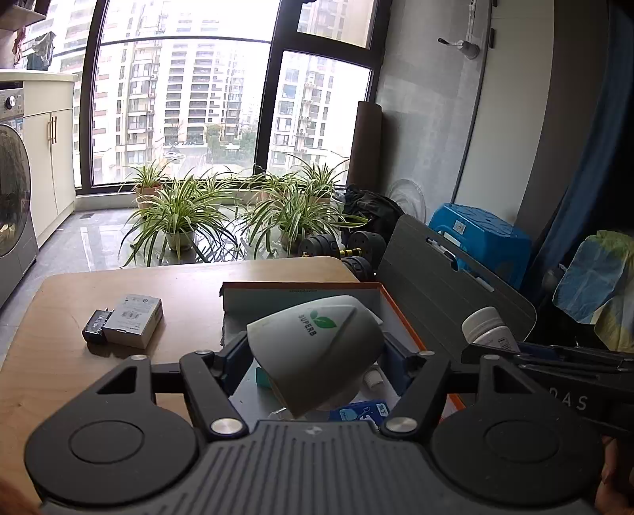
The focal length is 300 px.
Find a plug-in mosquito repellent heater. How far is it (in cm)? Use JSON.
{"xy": [313, 349], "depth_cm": 11.4}
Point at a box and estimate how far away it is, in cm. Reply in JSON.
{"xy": [130, 326], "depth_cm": 29.7}
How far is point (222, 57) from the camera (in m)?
1.36
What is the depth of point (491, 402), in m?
0.06
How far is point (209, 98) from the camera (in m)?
1.48
